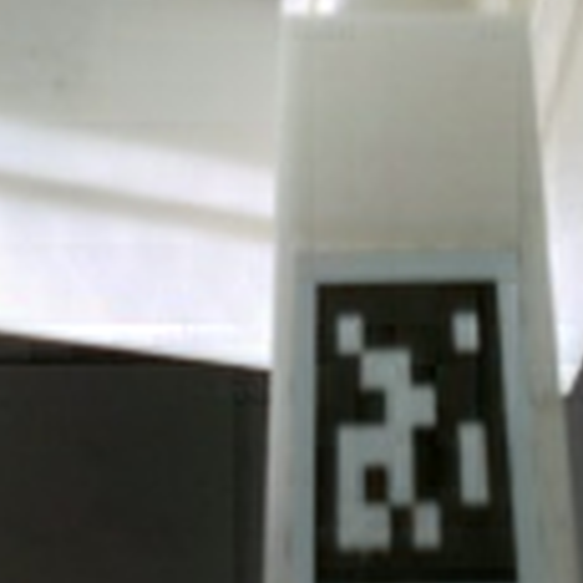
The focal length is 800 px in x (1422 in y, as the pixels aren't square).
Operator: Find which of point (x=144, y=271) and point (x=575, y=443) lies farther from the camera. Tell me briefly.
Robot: Looks like point (x=575, y=443).
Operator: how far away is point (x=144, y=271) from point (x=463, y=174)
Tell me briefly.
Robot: Around 7.5 cm.
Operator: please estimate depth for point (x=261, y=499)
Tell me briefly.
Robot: Around 22.7 cm.
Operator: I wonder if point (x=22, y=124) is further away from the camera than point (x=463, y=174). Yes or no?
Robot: Yes.
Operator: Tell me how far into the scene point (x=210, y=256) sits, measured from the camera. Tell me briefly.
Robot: Somewhere near 13.9 cm.
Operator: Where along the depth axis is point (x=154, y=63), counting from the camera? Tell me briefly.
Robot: Depth: 13.7 cm.
